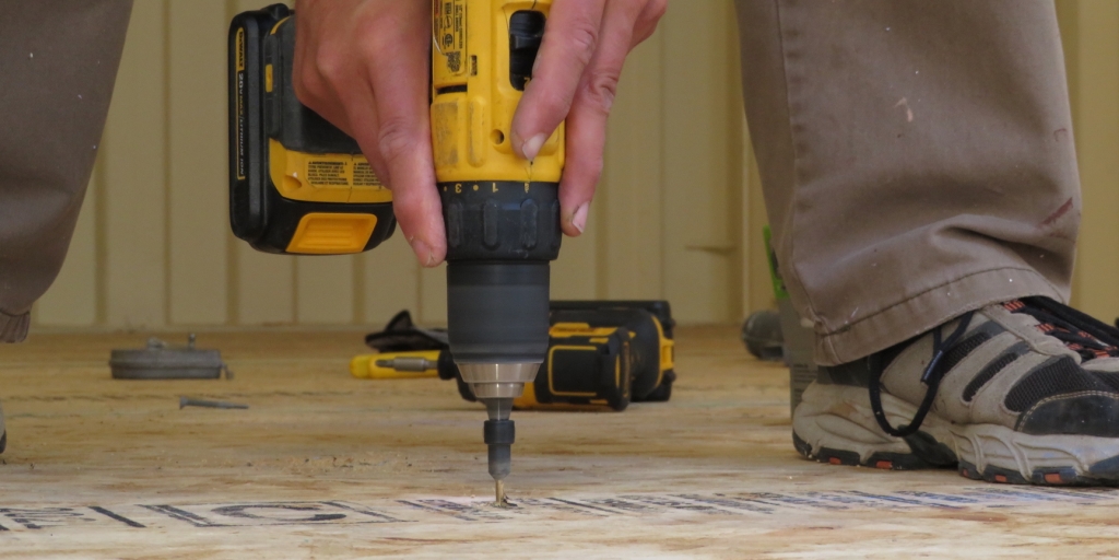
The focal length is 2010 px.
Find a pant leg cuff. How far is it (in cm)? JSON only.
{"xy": [930, 313], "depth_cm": 123.6}
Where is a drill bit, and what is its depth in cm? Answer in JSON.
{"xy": [499, 444], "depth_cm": 109.0}
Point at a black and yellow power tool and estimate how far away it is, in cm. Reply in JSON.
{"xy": [569, 368], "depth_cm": 167.2}
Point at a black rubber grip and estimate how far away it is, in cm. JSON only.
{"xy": [502, 221], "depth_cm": 108.2}
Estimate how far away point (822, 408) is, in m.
1.307
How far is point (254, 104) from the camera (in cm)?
146.8
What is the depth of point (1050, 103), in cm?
126.5
